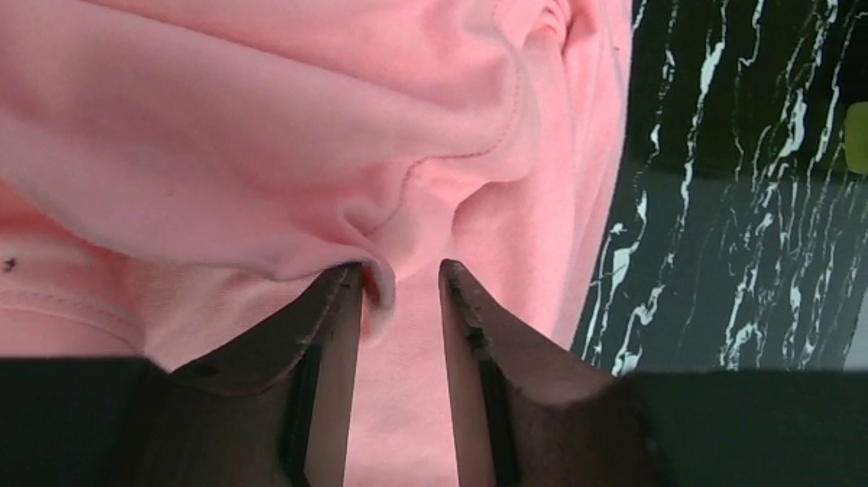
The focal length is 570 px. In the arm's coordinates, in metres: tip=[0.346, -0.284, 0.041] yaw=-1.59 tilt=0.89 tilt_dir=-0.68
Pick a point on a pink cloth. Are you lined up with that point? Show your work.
Pink cloth: pixel (236, 75)
Going straight down, the gripper lands at: (393, 274)
Offset right in the picture ≈ -0.041 m
Offset up in the picture ≈ 0.051 m
Picture right, in the arm's axes = (cos(yaw), sin(yaw)) = (cos(-1.59), sin(-1.59)) = (-0.019, -1.000)
Picture up, in the arm's axes = (-sin(yaw), cos(yaw)) = (1.000, -0.019)
Move = offset right · picture right + offset up · picture up = -0.041 · (-0.019, -1.000) + 0.051 · (1.000, -0.019) = (0.052, 0.040) m
New position = tip + move = (0.346, -0.284) + (0.052, 0.040) = (0.398, -0.244) m
Length of the move = √(0.052² + 0.040²) = 0.066 m
Lined up (within 0.02 m)? 0.066 ≥ 0.02, so no
